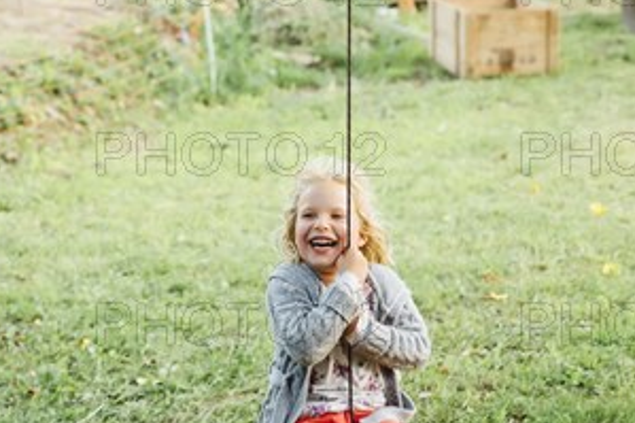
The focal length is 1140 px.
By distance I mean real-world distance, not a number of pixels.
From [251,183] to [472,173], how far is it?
1264 millimetres

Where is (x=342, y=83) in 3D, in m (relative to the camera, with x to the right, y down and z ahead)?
(0.20, -1.01, 9.04)

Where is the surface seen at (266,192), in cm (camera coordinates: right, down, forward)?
(-28, -11, 634)

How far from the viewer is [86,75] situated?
26.0 ft

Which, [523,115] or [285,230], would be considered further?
[523,115]

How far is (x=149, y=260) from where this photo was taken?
5.27 metres

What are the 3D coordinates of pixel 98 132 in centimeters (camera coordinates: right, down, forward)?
(-146, -52, 757)

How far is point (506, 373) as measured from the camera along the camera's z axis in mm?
4035

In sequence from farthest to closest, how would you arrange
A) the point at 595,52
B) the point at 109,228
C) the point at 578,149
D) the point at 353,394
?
1. the point at 595,52
2. the point at 578,149
3. the point at 109,228
4. the point at 353,394

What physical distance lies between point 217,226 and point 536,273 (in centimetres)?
166

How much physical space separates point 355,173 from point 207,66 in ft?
17.8

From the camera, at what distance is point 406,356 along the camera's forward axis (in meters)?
2.88

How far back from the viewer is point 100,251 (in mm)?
5460

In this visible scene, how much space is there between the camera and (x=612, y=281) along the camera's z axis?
4.82m

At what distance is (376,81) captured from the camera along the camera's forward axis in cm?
894

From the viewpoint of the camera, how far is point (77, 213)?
602cm

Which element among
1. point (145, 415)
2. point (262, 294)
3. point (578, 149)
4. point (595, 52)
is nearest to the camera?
point (145, 415)

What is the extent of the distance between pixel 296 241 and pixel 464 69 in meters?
6.04

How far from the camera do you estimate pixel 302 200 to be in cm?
297

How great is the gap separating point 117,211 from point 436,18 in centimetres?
428

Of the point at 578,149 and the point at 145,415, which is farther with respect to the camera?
the point at 578,149

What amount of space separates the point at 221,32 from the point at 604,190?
4.00 metres

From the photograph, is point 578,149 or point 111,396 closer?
point 111,396
